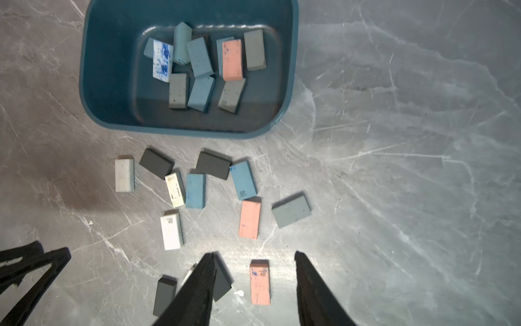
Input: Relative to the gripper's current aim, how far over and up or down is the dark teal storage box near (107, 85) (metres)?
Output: left 0.194m, then up 0.062m
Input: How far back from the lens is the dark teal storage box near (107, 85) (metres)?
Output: 0.237m
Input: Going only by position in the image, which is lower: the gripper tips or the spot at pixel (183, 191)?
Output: the gripper tips
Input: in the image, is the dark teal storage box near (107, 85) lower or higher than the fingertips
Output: higher
